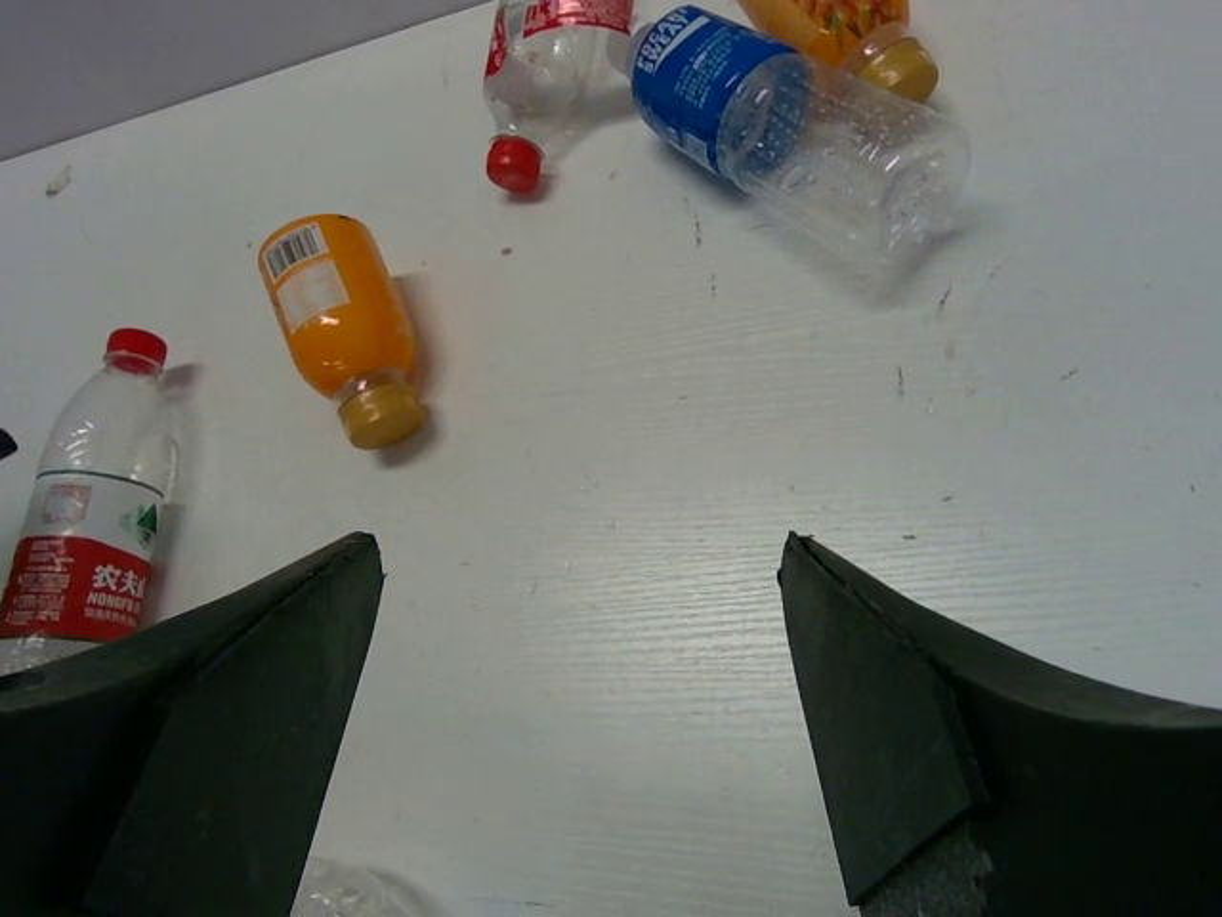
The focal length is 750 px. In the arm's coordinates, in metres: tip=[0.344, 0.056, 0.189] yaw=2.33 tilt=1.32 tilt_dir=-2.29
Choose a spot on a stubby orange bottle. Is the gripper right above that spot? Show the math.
Stubby orange bottle: at (337, 304)
Spot straight below the gripper: (747, 680)
Offset right in the image ≈ -0.179 m
Offset up in the image ≈ 0.180 m
Image right, in the arm's axes = (cos(yaw), sin(yaw)) = (cos(2.33), sin(2.33)) = (-0.688, 0.725)
Image up, in the arm's axes = (-sin(yaw), cos(yaw)) = (-0.725, -0.688)
Move = offset right × image right + offset up × image up = -0.179 × (-0.688, 0.725) + 0.180 × (-0.725, -0.688) = (-0.007, -0.254) m
Goal = tip + move = (0.344, 0.056) + (-0.007, -0.254) = (0.337, -0.198) m
Length of the move = √((-0.007)² + (-0.254)²) = 0.254 m
Lined up (within 0.02 m)? 0.254 ≥ 0.02, so no
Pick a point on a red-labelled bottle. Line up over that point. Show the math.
Red-labelled bottle: at (107, 467)
Spot straight below the gripper: (747, 680)
Offset right in the image ≈ -0.337 m
Offset up in the image ≈ 0.121 m
Image right, in the arm's axes = (cos(yaw), sin(yaw)) = (cos(2.33), sin(2.33)) = (-0.688, 0.725)
Image up, in the arm's axes = (-sin(yaw), cos(yaw)) = (-0.725, -0.688)
Move = offset right × image right + offset up × image up = -0.337 × (-0.688, 0.725) + 0.121 × (-0.725, -0.688) = (0.144, -0.328) m
Goal = tip + move = (0.344, 0.056) + (0.144, -0.328) = (0.488, -0.272) m
Length of the move = √(0.144² + (-0.328)²) = 0.358 m
Already lined up (within 0.02 m)? 0.358 ≥ 0.02, so no
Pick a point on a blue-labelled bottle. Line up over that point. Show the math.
Blue-labelled bottle: at (854, 163)
Spot straight below the gripper: (747, 680)
Offset right in the image ≈ 0.070 m
Offset up in the image ≈ 0.201 m
Image right, in the arm's axes = (cos(yaw), sin(yaw)) = (cos(2.33), sin(2.33)) = (-0.688, 0.725)
Image up, in the arm's axes = (-sin(yaw), cos(yaw)) = (-0.725, -0.688)
Move = offset right × image right + offset up × image up = 0.070 × (-0.688, 0.725) + 0.201 × (-0.725, -0.688) = (-0.194, -0.088) m
Goal = tip + move = (0.344, 0.056) + (-0.194, -0.088) = (0.150, -0.032) m
Length of the move = √((-0.194)² + (-0.088)²) = 0.213 m
Already lined up (within 0.02 m)? 0.213 ≥ 0.02, so no
